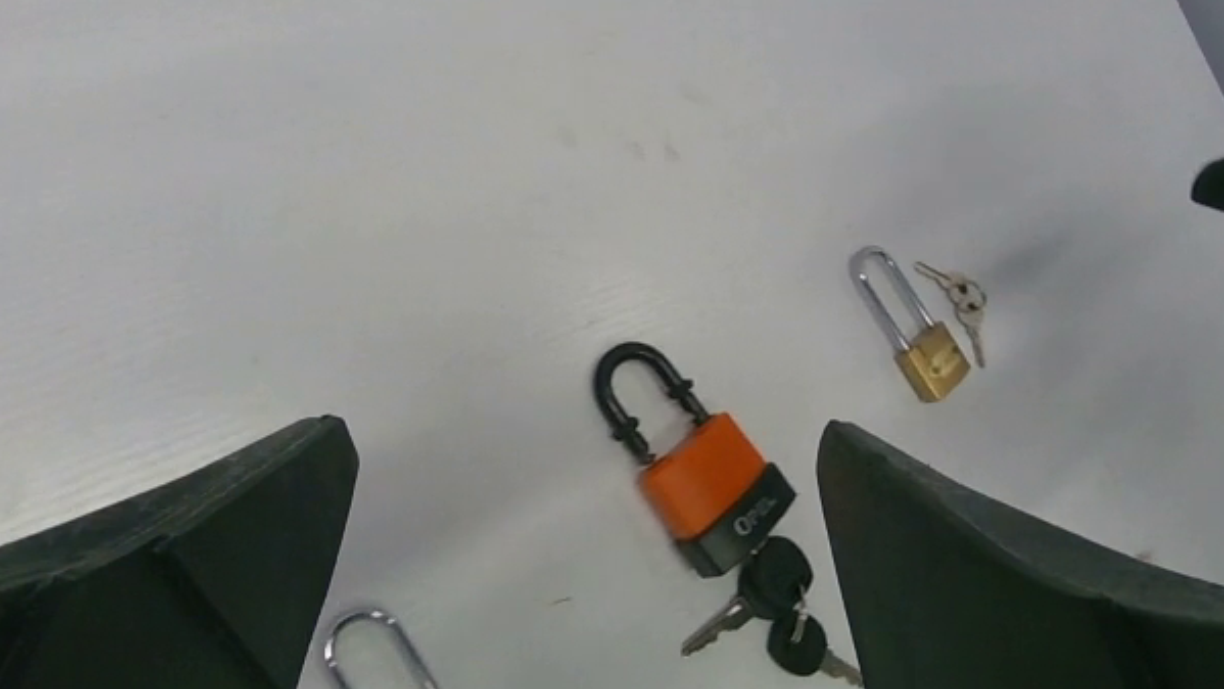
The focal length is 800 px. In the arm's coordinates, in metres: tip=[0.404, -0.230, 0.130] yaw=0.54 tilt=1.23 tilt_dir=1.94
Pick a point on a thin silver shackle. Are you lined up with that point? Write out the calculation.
Thin silver shackle: pixel (374, 614)
Spot straight below the gripper: (427, 494)
Gap right in the image ≈ -0.013 m
Gap up in the image ≈ -0.037 m
Image right, in the arm's axes = (cos(yaw), sin(yaw)) = (cos(0.54), sin(0.54)) = (0.858, 0.514)
Image up, in the arm's axes = (-sin(yaw), cos(yaw)) = (-0.514, 0.858)
Move = gap right × image right + gap up × image up = -0.013 × (0.858, 0.514) + (-0.037) × (-0.514, 0.858) = (0.008, -0.038) m
New position = tip + move = (0.404, -0.230) + (0.008, -0.038) = (0.412, -0.268) m
Length of the move = √(0.008² + (-0.038)²) = 0.039 m
Lined up (within 0.02 m)? 0.039 ≥ 0.02, so no
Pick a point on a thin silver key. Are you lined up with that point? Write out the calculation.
Thin silver key: pixel (736, 612)
Spot straight below the gripper: (427, 494)
Gap right in the image ≈ 0.117 m
Gap up in the image ≈ -0.035 m
Image right, in the arm's axes = (cos(yaw), sin(yaw)) = (cos(0.54), sin(0.54)) = (0.858, 0.514)
Image up, in the arm's axes = (-sin(yaw), cos(yaw)) = (-0.514, 0.858)
Move = gap right × image right + gap up × image up = 0.117 × (0.858, 0.514) + (-0.035) × (-0.514, 0.858) = (0.118, 0.030) m
New position = tip + move = (0.404, -0.230) + (0.118, 0.030) = (0.522, -0.200) m
Length of the move = √(0.118² + 0.030²) = 0.122 m
Lined up (within 0.02 m)? 0.122 ≥ 0.02, so no
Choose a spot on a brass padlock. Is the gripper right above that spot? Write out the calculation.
Brass padlock: pixel (932, 362)
Spot straight below the gripper: (427, 494)
Gap right in the image ≈ 0.217 m
Gap up in the image ≈ 0.070 m
Image right, in the arm's axes = (cos(yaw), sin(yaw)) = (cos(0.54), sin(0.54)) = (0.858, 0.514)
Image up, in the arm's axes = (-sin(yaw), cos(yaw)) = (-0.514, 0.858)
Move = gap right × image right + gap up × image up = 0.217 × (0.858, 0.514) + 0.070 × (-0.514, 0.858) = (0.150, 0.172) m
New position = tip + move = (0.404, -0.230) + (0.150, 0.172) = (0.554, -0.058) m
Length of the move = √(0.150² + 0.172²) = 0.228 m
Lined up (within 0.02 m)? 0.228 ≥ 0.02, so no
